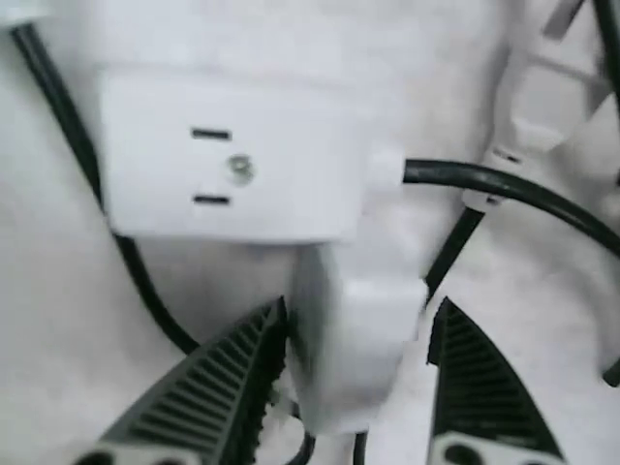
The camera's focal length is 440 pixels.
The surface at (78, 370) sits 12.8cm from the camera.
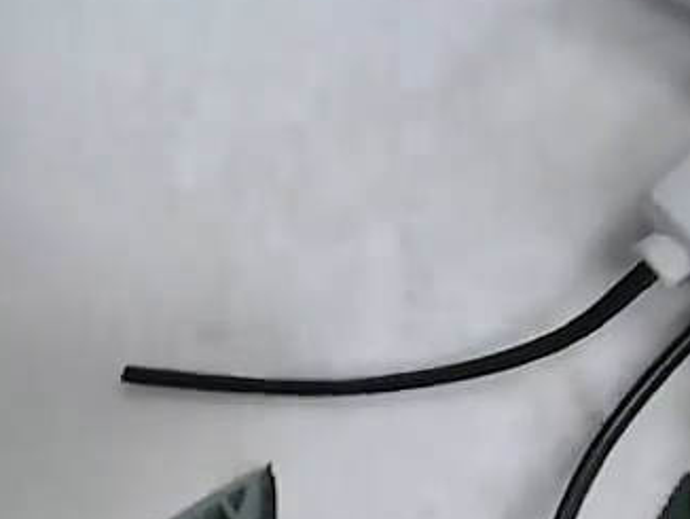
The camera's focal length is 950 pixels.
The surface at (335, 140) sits 23.1cm from the camera.
